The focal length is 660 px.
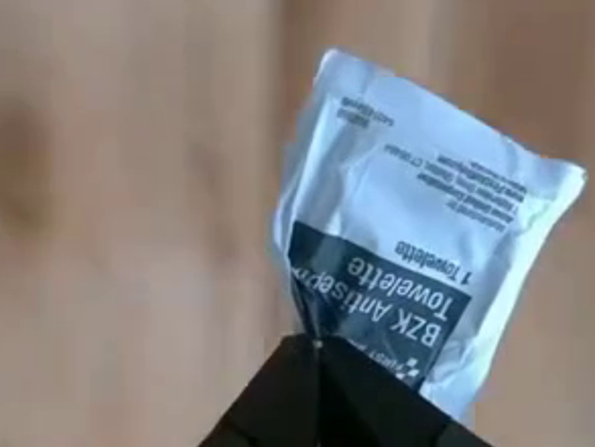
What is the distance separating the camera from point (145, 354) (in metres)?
0.181

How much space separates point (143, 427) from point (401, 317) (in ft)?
0.324

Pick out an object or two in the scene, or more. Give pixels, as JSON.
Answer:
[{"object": "dark printed band", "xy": [392, 303]}]

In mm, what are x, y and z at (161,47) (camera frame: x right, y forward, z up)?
(-34, 165, 44)

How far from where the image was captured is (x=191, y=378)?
18.4 centimetres

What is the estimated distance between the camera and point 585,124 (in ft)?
0.606

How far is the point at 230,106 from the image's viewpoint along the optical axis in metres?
0.170

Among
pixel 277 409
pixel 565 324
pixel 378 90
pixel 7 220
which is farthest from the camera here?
pixel 565 324

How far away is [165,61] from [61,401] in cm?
9.8

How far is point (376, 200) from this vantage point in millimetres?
125

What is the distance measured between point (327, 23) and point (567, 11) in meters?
0.063

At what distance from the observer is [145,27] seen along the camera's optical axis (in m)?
0.163

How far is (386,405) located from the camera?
78 millimetres

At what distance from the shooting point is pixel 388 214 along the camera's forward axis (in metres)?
0.124

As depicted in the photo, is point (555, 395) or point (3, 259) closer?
point (3, 259)

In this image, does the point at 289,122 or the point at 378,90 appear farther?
the point at 289,122

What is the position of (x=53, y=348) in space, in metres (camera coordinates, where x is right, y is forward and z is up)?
(-0.068, 0.177, -0.034)

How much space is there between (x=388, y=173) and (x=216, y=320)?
0.077 meters
